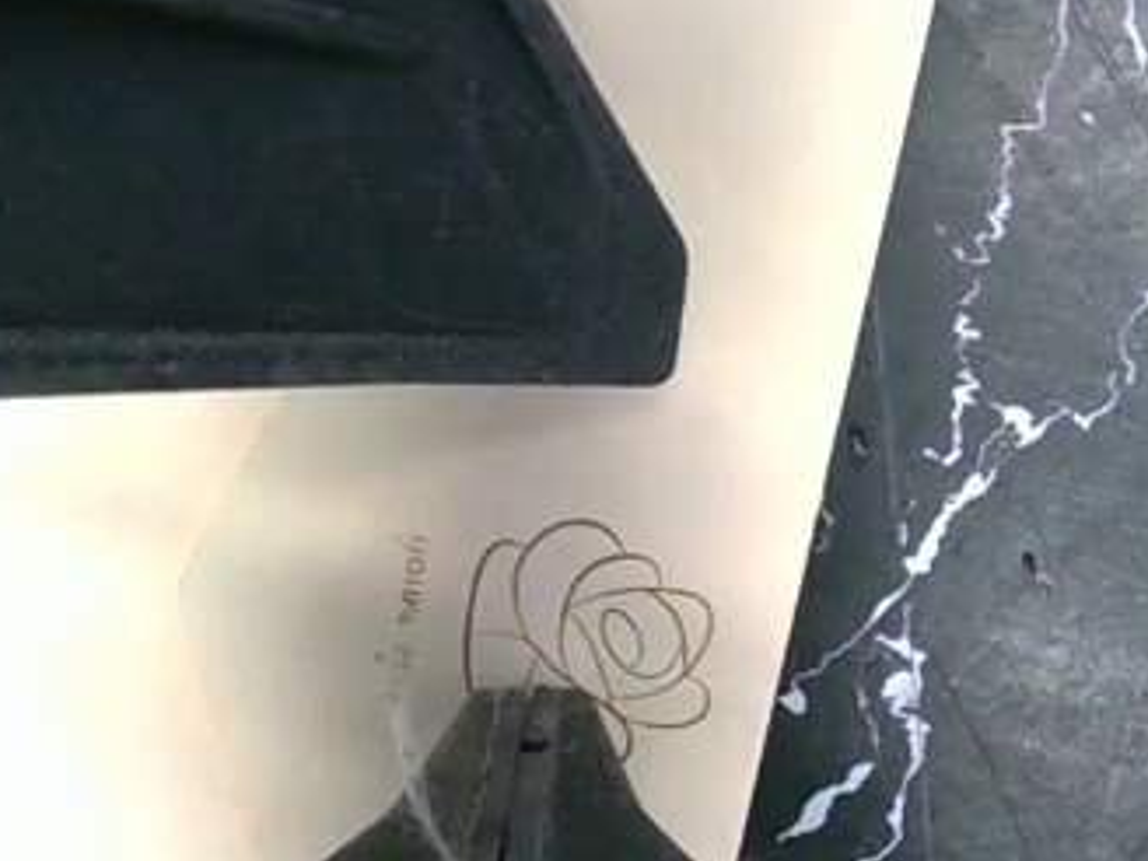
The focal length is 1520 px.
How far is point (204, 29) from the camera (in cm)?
9.5
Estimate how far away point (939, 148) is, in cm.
13.3
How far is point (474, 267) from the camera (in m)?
0.115
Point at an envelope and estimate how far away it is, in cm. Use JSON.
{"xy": [120, 617], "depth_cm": 15.5}
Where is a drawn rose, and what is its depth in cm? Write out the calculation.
Location: (582, 624)
Opposite edges: (477, 577), (702, 682)
Apparent size = sqrt((702 - 477)**2 + (682 - 577)**2) = 248 px
Physical size ~ 2.4 cm
Distance = focal length * physical size / apparent size = 1520 * 2.4 / 248 = 14.7 cm
